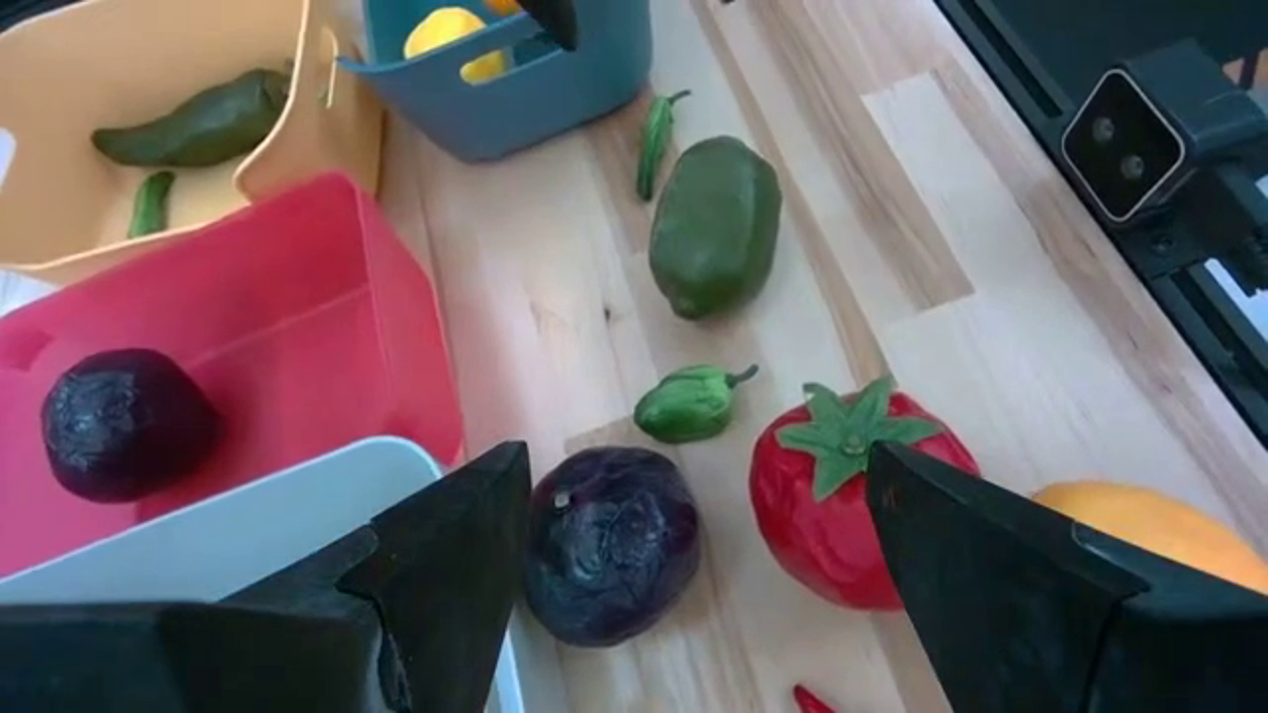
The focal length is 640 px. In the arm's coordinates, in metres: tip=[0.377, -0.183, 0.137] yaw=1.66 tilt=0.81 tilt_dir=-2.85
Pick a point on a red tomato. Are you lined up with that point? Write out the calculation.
Red tomato: at (821, 533)
Where the gripper would land, going straight down: (747, 577)
Gap right in the picture ≈ 0.023 m
Gap up in the picture ≈ 0.004 m
Picture right, in the arm's axes = (cos(yaw), sin(yaw)) = (cos(1.66), sin(1.66)) = (-0.089, 0.996)
Picture up, in the arm's axes = (-sin(yaw), cos(yaw)) = (-0.996, -0.089)
Move = gap right * picture right + gap up * picture up = 0.023 * (-0.089, 0.996) + 0.004 * (-0.996, -0.089) = (-0.006, 0.023) m
New position = tip + move = (0.377, -0.183) + (-0.006, 0.023) = (0.371, -0.160) m
Length of the move = sqrt((-0.006)^2 + 0.023^2) = 0.024 m
Lined up (within 0.02 m)? 0.024 >= 0.02, so no
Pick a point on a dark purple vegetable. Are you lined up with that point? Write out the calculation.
Dark purple vegetable: at (615, 521)
Where the gripper would land, going straight down: (747, 577)
Gap right in the picture ≈ -0.036 m
Gap up in the picture ≈ 0.010 m
Picture right, in the arm's axes = (cos(yaw), sin(yaw)) = (cos(1.66), sin(1.66)) = (-0.089, 0.996)
Picture up, in the arm's axes = (-sin(yaw), cos(yaw)) = (-0.996, -0.089)
Move = gap right * picture right + gap up * picture up = -0.036 * (-0.089, 0.996) + 0.010 * (-0.996, -0.089) = (-0.007, -0.037) m
New position = tip + move = (0.377, -0.183) + (-0.007, -0.037) = (0.370, -0.220) m
Length of the move = sqrt((-0.007)^2 + (-0.037)^2) = 0.038 m
Lined up (within 0.02 m)? 0.038 >= 0.02, so no
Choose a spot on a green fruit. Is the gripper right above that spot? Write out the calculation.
Green fruit: at (716, 226)
Where the gripper would land, going straight down: (747, 577)
Gap right in the picture ≈ -0.001 m
Gap up in the picture ≈ 0.121 m
Picture right, in the arm's axes = (cos(yaw), sin(yaw)) = (cos(1.66), sin(1.66)) = (-0.089, 0.996)
Picture up, in the arm's axes = (-sin(yaw), cos(yaw)) = (-0.996, -0.089)
Move = gap right * picture right + gap up * picture up = -0.001 * (-0.089, 0.996) + 0.121 * (-0.996, -0.089) = (-0.120, -0.012) m
New position = tip + move = (0.377, -0.183) + (-0.120, -0.012) = (0.257, -0.195) m
Length of the move = sqrt((-0.120)^2 + (-0.012)^2) = 0.121 m
Lined up (within 0.02 m)? 0.121 >= 0.02, so no
